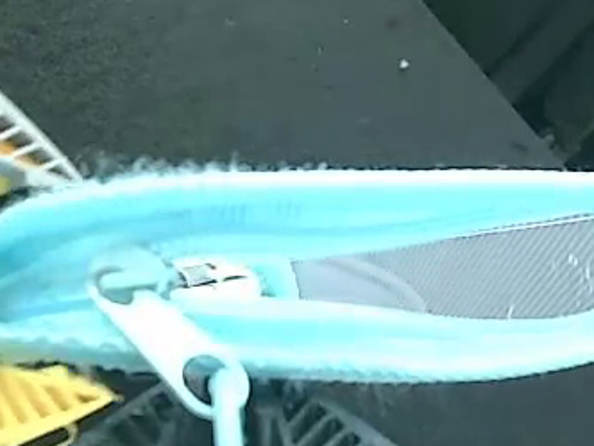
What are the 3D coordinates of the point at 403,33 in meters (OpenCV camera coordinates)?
(0.058, -0.102, 0.440)

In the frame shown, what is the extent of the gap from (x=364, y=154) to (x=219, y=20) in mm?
94

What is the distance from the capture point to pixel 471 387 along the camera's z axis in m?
0.343

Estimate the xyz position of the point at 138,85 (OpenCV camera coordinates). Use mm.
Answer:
(-68, -59, 354)

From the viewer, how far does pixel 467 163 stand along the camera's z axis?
412 millimetres

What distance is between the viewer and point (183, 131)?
350 millimetres

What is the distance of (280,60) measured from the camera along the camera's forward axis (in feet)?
1.294

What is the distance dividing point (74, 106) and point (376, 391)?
0.557ft

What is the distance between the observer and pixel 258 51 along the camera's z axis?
0.391 meters

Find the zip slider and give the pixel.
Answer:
[172, 283]

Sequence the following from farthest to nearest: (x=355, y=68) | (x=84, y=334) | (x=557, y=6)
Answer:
(x=557, y=6), (x=355, y=68), (x=84, y=334)

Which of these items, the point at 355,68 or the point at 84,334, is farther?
the point at 355,68

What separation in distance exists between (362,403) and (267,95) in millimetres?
150

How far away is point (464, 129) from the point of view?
423 millimetres

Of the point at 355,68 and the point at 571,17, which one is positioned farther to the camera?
the point at 571,17

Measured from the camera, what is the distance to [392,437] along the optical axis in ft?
1.038

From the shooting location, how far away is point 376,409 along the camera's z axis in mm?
320

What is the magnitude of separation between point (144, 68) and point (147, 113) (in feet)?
0.079
